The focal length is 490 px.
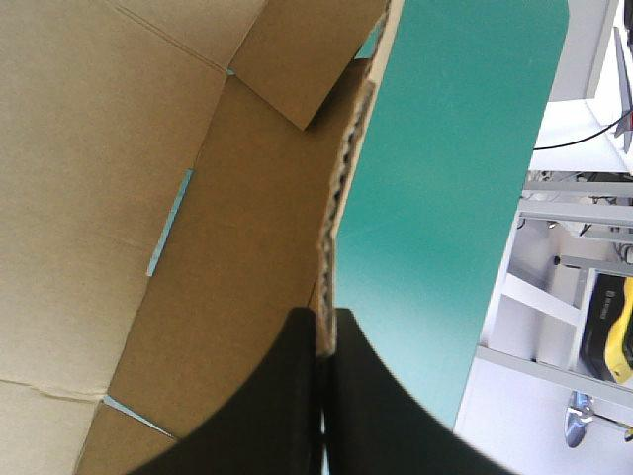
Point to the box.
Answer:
[119,149]

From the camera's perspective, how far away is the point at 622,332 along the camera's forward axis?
1.466 meters

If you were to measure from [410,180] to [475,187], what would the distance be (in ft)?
0.326

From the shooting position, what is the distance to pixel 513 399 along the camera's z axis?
1.565m

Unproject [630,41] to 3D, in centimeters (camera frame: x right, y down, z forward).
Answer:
(71.8, -39.5, 112.1)

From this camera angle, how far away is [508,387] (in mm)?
1541

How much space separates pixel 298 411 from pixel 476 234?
0.451 metres

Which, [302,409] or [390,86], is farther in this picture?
[390,86]

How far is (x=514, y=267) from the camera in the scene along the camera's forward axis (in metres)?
1.493

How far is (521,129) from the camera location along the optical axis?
1.762ft

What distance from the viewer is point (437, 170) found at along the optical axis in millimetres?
448

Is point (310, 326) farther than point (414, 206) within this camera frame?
No

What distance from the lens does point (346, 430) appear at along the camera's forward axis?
0.071 m

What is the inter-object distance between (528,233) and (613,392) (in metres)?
0.528

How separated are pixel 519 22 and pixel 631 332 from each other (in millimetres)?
1303

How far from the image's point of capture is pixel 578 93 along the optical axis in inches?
42.22

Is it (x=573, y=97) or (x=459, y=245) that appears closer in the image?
(x=459, y=245)

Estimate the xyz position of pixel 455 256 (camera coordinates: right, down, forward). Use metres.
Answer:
(0.136, 0.041, 0.475)
